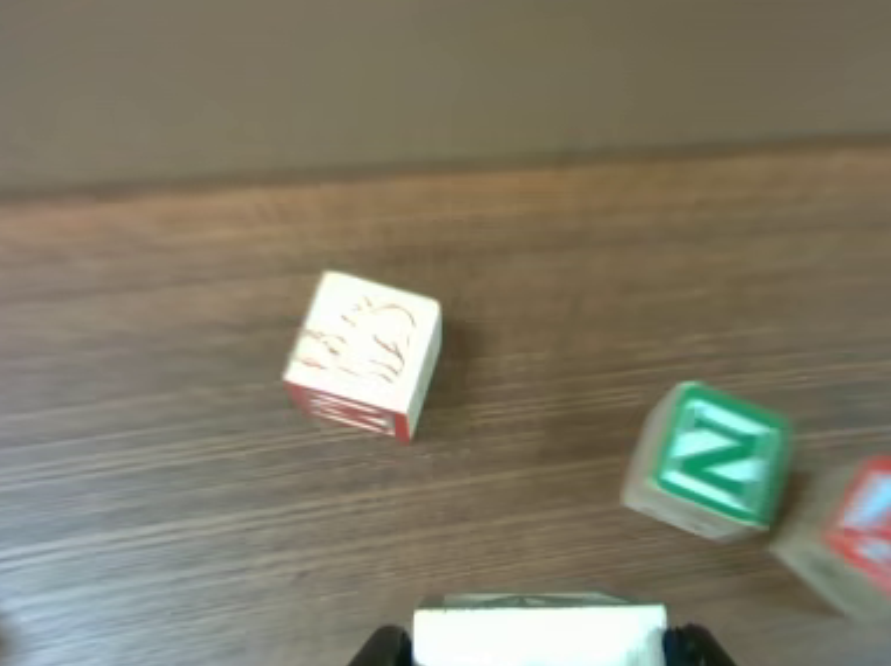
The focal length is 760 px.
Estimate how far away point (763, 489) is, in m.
0.172
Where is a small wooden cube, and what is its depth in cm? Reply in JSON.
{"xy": [709, 470], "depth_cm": 17.1}
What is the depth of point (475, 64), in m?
0.203
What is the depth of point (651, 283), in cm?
21.7
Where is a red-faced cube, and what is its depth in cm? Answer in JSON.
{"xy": [880, 540], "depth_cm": 17.3}
